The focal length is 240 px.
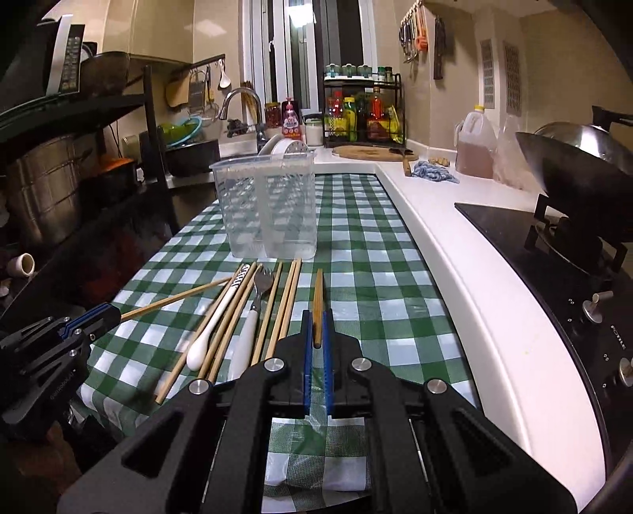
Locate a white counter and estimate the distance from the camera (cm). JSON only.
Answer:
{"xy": [435, 221], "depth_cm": 34.1}

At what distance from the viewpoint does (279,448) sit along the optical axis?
0.473ft

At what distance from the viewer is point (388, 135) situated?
1038 millimetres

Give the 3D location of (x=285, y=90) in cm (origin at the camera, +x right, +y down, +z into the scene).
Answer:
(-17.9, -99.2, 117.3)

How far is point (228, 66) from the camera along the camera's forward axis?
1.00m

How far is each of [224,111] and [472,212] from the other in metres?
1.07

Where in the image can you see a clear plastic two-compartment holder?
[269,205]

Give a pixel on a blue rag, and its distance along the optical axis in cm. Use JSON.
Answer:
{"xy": [433, 172], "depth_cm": 55.8}

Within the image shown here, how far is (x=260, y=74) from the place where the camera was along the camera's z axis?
3.729 feet

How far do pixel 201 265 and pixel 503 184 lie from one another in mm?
881

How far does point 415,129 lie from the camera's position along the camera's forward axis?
2.967 feet

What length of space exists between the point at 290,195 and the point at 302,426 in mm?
273

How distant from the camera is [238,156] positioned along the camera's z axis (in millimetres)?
1194

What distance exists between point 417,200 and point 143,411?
0.52 m

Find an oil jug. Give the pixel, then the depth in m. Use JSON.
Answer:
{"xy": [476, 144], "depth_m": 0.588}

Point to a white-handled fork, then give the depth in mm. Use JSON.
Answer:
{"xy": [251, 328], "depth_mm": 244}

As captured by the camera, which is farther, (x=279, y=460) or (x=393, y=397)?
(x=279, y=460)

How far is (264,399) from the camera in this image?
0.06 m

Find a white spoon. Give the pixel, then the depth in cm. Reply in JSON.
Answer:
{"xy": [215, 320], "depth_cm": 25.5}

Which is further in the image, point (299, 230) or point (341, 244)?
point (341, 244)

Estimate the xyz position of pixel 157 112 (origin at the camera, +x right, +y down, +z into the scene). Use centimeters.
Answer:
(-96.3, -89.0, 103.4)

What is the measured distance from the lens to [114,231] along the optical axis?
2.012 feet

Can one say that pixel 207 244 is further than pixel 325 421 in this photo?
Yes
